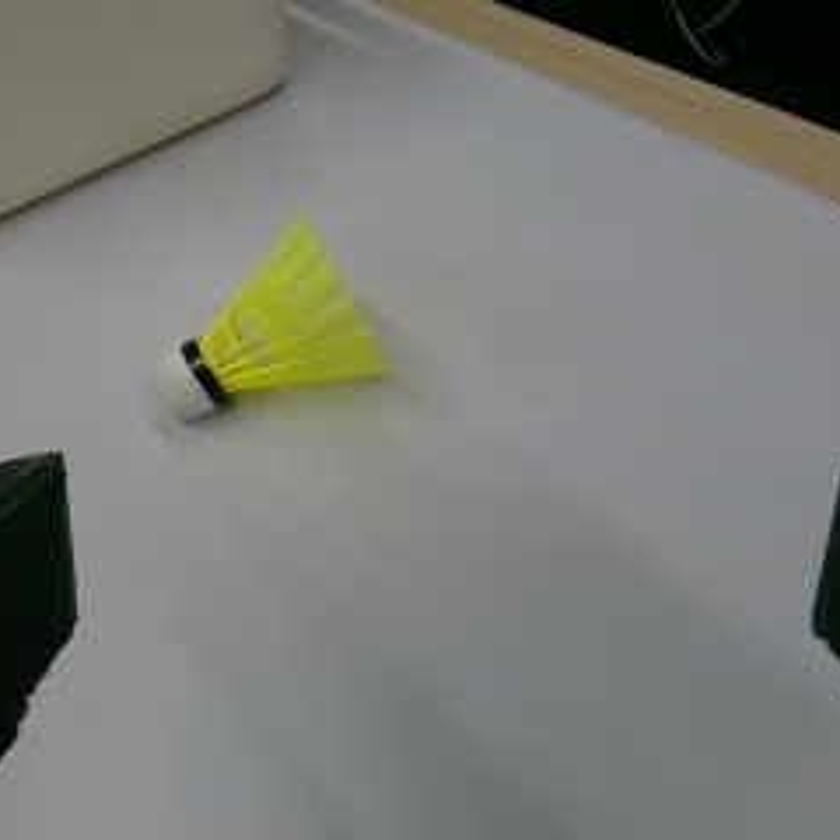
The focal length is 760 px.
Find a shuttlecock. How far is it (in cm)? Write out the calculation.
Location: (271, 344)
Edges: (163, 401), (347, 293)
Size in pixels = √((347 - 163)² + (401 - 293)²) = 213 px
Actual size ≈ 7.7 cm
Depth = focal length × actual size / size in pixels = 760 × 7.7 / 213 = 27.5 cm
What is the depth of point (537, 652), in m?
0.22
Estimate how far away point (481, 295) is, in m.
0.32
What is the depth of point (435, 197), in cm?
36.8
